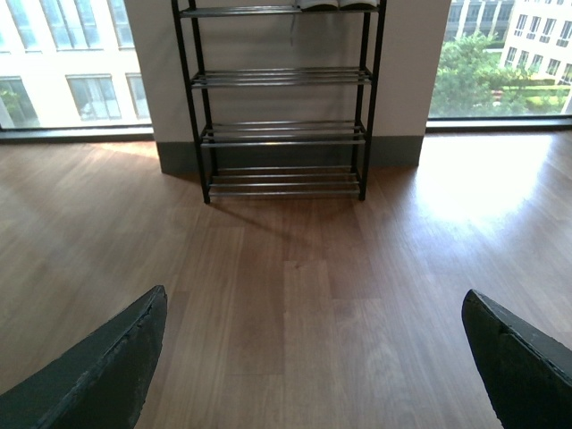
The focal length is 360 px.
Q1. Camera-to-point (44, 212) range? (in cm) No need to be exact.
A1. It's roughly 111cm from the lens.

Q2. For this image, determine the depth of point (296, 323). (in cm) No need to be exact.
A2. Approximately 74cm.

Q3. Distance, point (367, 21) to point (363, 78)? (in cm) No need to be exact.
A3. Just about 17cm.

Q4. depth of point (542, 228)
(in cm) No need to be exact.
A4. Its depth is about 102cm.

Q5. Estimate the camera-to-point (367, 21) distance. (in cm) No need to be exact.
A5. 104cm.

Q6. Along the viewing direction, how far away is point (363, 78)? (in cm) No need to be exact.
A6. Estimated at 105cm.

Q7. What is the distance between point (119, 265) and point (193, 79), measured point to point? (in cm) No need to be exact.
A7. About 59cm.

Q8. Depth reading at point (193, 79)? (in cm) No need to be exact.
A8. The camera is 108cm from point (193, 79).

